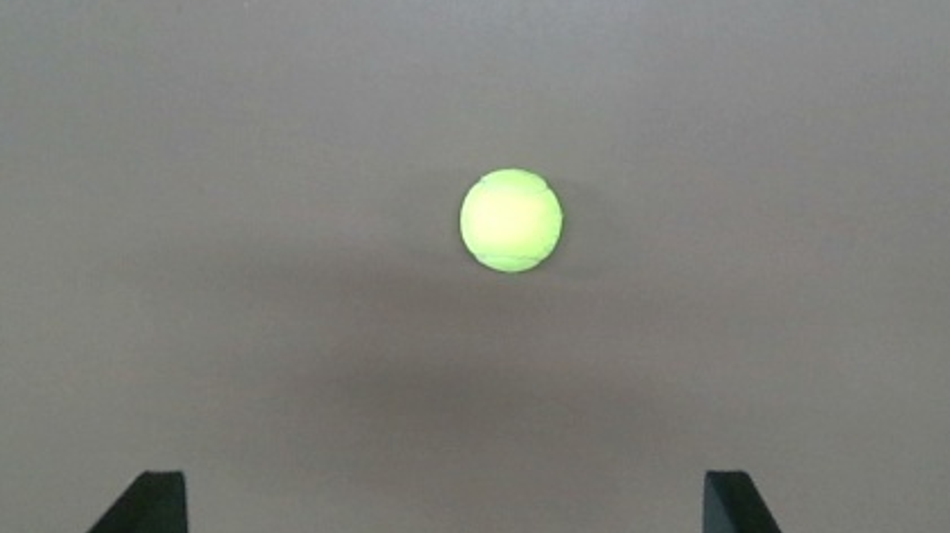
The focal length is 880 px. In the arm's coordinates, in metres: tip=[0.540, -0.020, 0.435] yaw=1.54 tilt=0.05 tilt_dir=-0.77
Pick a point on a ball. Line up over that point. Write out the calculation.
Ball: at (513, 220)
Where the gripper would land: (508, 174)
Error right in the image ≈ 0.004 m
Error up in the image ≈ -0.026 m
Image right, in the arm's axes = (cos(yaw), sin(yaw)) = (cos(1.54), sin(1.54)) = (0.031, 1.000)
Image up, in the arm's axes = (-sin(yaw), cos(yaw)) = (-1.000, 0.031)
Move = error right · image right + error up · image up = 0.004 · (0.031, 1.000) + (-0.026) · (-1.000, 0.031) = (0.026, 0.003) m
New position = tip + move = (0.540, -0.020) + (0.026, 0.003) = (0.566, -0.017) m
Distance to move = √(0.026² + 0.003²) = 0.026 m
Already lined up (within 0.02 m)? 0.026 ≥ 0.02, so no
